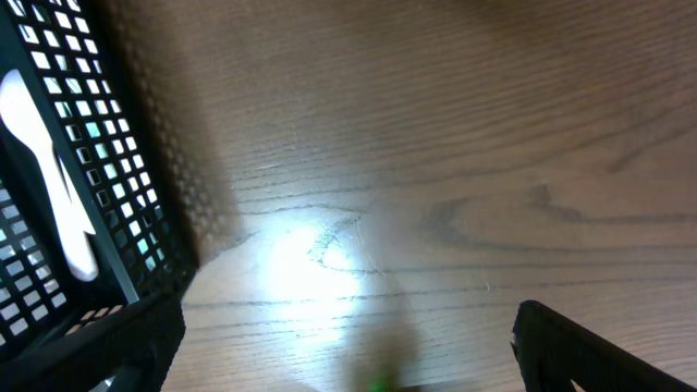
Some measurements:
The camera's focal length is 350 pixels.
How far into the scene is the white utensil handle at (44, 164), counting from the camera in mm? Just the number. 250
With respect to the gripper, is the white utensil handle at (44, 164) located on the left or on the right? left
